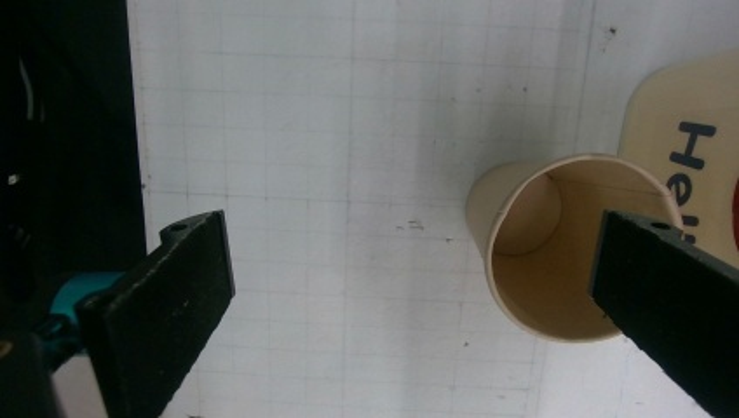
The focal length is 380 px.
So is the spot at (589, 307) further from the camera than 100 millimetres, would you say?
Yes

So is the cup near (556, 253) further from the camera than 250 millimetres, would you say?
No

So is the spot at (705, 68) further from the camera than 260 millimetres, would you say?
No

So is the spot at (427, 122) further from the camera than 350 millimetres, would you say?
No

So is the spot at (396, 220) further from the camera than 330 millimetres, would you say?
No

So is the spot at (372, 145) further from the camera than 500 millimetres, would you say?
No

